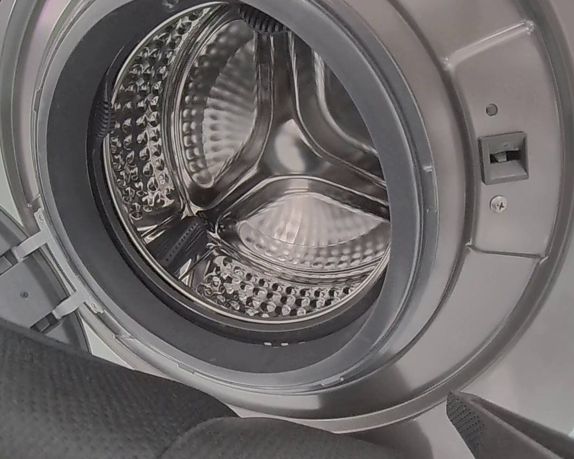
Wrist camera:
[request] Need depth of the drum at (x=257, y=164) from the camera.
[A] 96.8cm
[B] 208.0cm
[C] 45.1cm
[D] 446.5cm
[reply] [C]
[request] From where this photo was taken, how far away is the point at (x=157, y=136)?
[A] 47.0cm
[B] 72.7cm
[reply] [A]
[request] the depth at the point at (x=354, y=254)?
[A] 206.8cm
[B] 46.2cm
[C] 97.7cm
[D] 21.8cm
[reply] [B]
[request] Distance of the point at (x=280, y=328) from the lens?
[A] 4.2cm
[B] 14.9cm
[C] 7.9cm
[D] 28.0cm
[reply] [D]
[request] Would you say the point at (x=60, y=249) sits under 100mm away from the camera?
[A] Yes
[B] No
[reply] [B]
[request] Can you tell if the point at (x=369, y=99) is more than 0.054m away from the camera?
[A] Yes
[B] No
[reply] [A]
